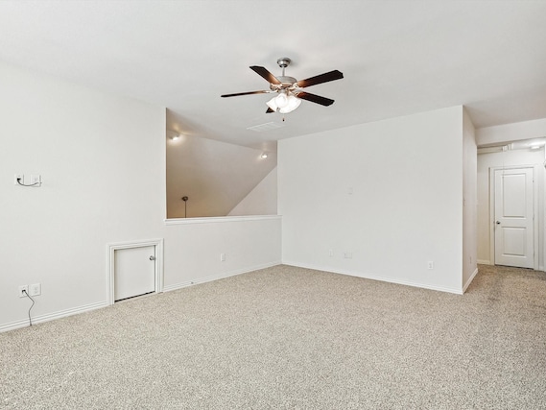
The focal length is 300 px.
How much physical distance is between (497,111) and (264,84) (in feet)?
10.7

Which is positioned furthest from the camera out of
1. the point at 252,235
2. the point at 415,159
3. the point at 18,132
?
the point at 252,235

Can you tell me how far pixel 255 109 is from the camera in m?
4.09

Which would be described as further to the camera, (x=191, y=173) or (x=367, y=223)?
(x=191, y=173)

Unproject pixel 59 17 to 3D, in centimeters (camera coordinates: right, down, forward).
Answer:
(-149, -130, 207)

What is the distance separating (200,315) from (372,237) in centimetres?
289

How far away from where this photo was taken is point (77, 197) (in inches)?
125

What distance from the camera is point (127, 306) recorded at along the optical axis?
3.38 metres

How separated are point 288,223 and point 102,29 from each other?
4.23 m

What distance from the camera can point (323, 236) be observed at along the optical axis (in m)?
5.28

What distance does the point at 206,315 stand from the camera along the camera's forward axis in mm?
3117

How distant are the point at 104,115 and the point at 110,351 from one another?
2492 millimetres

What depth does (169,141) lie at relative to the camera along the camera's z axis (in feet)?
17.8

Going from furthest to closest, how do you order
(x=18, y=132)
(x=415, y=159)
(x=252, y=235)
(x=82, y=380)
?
(x=252, y=235), (x=415, y=159), (x=18, y=132), (x=82, y=380)

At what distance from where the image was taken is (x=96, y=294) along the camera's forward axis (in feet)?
10.9

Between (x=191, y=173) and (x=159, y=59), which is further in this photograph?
(x=191, y=173)

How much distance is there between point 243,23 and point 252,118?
2362mm

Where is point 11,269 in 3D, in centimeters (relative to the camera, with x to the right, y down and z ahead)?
(-243, 60, 276)

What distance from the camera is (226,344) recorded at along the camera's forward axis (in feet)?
8.10

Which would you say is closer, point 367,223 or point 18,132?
point 18,132

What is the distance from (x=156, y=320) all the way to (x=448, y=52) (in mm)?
3623

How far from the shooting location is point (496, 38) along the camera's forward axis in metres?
2.37

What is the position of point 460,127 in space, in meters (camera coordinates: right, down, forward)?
(2.40, -1.00, 3.91)
